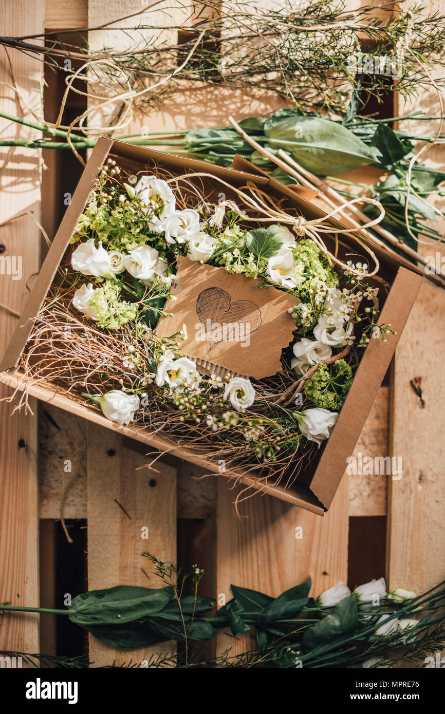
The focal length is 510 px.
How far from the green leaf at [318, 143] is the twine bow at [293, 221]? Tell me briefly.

Just about 13.1 cm.

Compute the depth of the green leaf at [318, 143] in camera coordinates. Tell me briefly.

It's 57.6 cm away.

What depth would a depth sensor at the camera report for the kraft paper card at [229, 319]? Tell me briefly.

Roughly 53.2 cm from the viewpoint.

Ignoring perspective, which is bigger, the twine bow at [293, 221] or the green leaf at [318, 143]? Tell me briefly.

I'd go with the twine bow.

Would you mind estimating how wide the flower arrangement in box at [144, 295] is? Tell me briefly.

About 31.5 cm.

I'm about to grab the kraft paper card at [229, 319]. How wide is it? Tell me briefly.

Something like 13.1 cm.

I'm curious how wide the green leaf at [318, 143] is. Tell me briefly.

6.0 cm or so.

